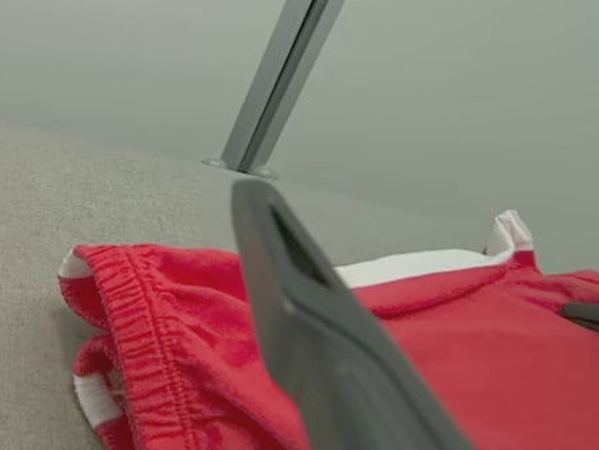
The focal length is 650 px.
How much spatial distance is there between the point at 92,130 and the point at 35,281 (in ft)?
1.598

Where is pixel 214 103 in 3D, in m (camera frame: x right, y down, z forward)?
(-0.099, -0.144, 0.777)

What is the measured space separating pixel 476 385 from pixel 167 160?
255 mm

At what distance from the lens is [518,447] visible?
0.316 metres

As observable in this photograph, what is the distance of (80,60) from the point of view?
2.255ft

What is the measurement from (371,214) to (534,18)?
0.455 meters

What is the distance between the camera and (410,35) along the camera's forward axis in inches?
32.25

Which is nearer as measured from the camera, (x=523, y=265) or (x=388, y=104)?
(x=523, y=265)

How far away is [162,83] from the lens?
0.738 metres

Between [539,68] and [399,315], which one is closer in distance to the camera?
[399,315]

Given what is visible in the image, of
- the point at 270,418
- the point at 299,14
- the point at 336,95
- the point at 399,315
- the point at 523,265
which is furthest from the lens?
the point at 336,95

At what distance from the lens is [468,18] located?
0.831 meters

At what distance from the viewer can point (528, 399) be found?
1.112ft

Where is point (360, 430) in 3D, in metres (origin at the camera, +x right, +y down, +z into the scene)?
(0.006, 0.020, 0.072)

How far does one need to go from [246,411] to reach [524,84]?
2.579 feet

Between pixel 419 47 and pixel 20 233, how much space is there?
0.629 metres

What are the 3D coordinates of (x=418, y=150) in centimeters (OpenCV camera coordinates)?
(14.9, -10.0, 92.3)

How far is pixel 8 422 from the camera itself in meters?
0.226

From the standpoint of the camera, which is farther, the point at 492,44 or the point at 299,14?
the point at 492,44

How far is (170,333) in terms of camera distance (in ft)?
0.750

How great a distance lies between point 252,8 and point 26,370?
56.7 centimetres

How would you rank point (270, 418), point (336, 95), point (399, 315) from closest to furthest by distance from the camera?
point (270, 418) < point (399, 315) < point (336, 95)

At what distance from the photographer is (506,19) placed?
846 millimetres
